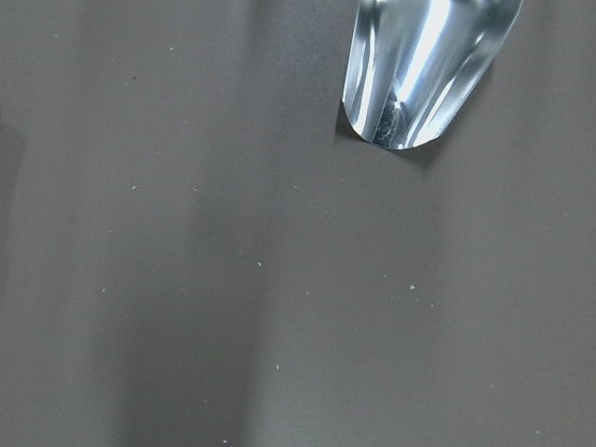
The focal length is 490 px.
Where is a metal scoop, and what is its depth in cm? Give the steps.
Location: (430, 51)
Endpoints: (352, 40), (489, 66)
Size in the image = √((489 − 352)² + (66 − 40)²) = 139 px
Physical size ≈ 9.2 cm
Depth = focal length × physical size / size in the image = 490 × 9.2 / 139 = 32.4 cm
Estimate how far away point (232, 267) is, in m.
0.34
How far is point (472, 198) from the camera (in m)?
0.34
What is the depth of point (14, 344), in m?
0.34
